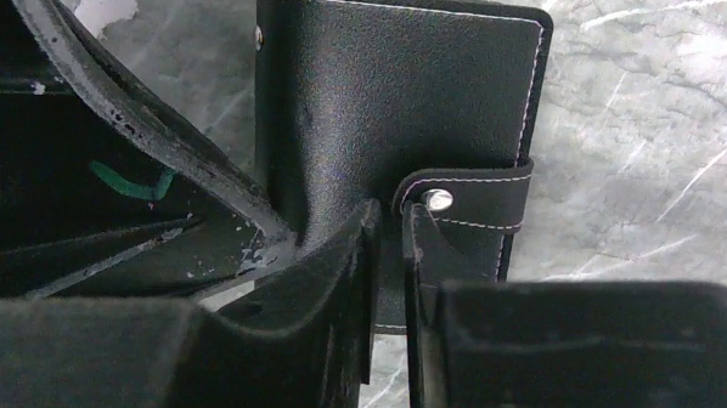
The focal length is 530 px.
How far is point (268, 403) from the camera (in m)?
0.045
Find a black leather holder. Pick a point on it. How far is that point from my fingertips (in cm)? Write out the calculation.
Where the fingertips would meet: at (392, 215), depth ≈ 14.9 cm
Black leather holder: at (401, 73), depth ≈ 15.0 cm
Forward = object depth − fingertip depth = 15.0 − 14.9 = 0.1 cm
Right of the fingertips ≈ 0.2 cm
Down from the fingertips ≈ -4.0 cm
Distance = √(forward² + right² + down²) = √(0.1² + 0.2² + (-4.0)²) = 4.0 cm
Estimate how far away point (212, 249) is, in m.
0.125
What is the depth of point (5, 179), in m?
0.085
